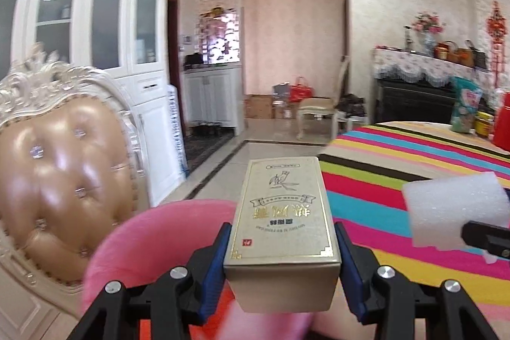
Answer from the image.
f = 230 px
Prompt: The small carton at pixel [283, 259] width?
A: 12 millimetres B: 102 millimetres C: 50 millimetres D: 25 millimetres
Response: C

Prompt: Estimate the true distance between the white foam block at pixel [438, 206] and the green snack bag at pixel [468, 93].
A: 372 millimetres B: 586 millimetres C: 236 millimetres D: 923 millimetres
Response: D

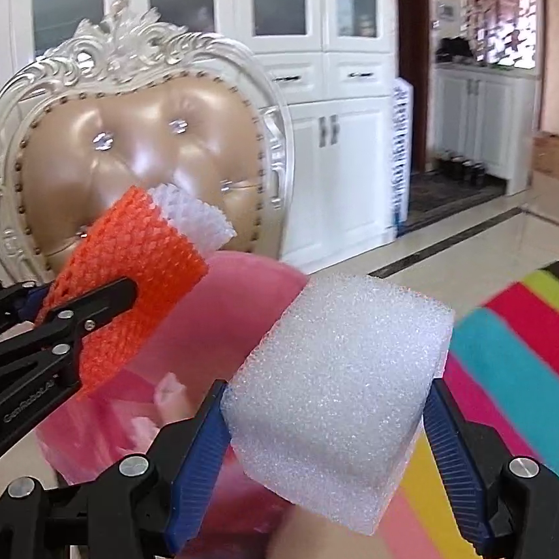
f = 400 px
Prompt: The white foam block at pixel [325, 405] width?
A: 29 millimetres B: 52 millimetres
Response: B

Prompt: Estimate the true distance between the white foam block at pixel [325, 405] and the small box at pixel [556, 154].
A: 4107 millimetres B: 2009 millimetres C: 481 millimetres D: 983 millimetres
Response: A

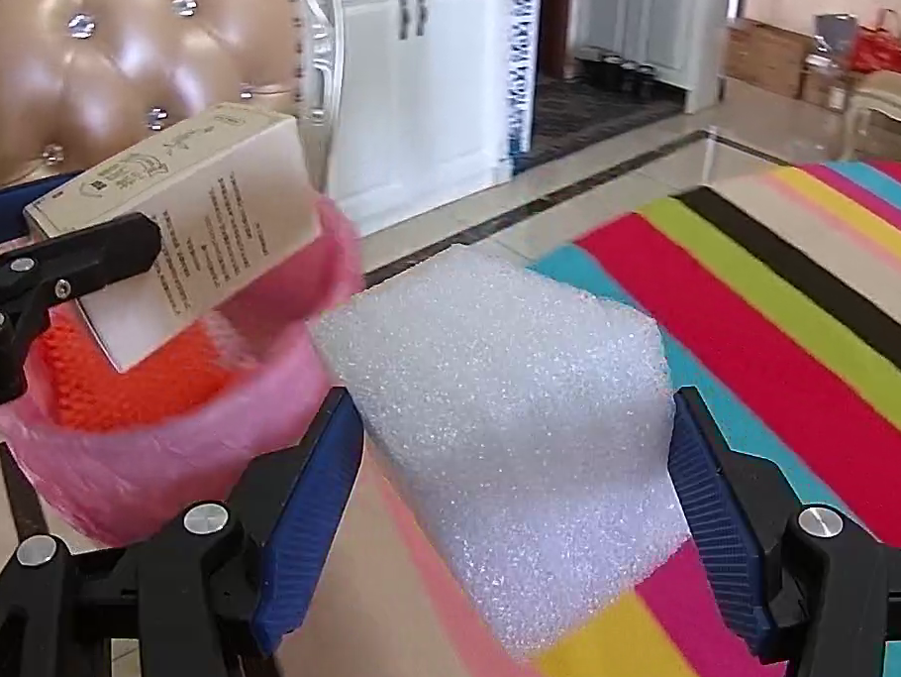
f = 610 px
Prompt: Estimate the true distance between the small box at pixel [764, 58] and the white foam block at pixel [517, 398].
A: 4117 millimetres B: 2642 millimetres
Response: A

